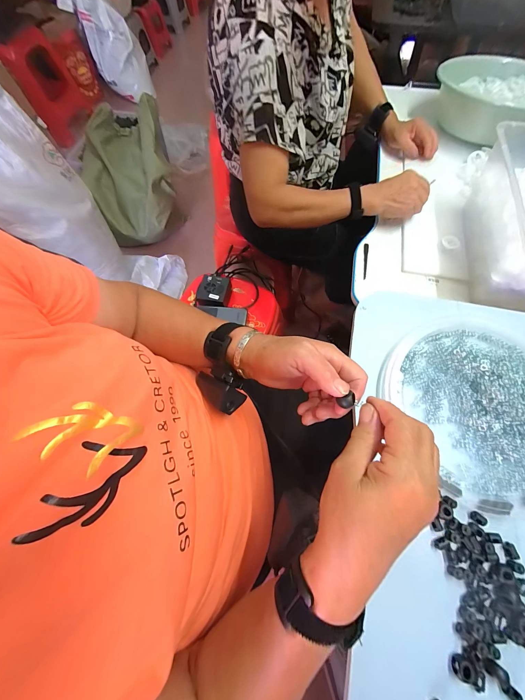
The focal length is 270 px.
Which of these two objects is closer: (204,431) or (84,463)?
(84,463)

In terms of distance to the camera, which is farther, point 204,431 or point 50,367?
point 204,431

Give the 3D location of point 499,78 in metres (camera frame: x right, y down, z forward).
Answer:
(0.596, -0.684, 0.637)

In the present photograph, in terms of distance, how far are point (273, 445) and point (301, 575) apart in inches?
9.58

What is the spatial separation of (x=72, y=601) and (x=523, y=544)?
409 millimetres

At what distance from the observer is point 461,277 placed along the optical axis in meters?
0.484

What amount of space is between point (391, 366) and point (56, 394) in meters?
0.361

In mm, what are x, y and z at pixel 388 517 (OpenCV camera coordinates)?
(83, 109, 178)

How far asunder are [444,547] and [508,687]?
108 millimetres

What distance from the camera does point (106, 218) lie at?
1299 millimetres

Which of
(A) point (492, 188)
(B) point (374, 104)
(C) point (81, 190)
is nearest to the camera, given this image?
(A) point (492, 188)

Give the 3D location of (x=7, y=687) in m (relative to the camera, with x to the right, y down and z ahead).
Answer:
(-0.113, 0.149, 0.130)

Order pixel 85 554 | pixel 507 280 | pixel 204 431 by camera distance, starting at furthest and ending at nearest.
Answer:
pixel 507 280
pixel 204 431
pixel 85 554

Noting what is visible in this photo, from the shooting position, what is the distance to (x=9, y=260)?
0.634 ft

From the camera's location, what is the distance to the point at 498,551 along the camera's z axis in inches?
11.21

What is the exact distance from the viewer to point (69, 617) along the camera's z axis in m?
0.151

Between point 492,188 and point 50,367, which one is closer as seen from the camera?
point 50,367

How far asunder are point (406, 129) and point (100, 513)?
34.50 inches

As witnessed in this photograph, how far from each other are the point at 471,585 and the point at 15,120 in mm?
1489

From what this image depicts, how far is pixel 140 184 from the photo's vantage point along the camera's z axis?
4.300 feet

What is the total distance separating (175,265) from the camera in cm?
135.2

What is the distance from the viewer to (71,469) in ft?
0.563

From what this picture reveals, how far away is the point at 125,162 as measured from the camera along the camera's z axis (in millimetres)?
1306
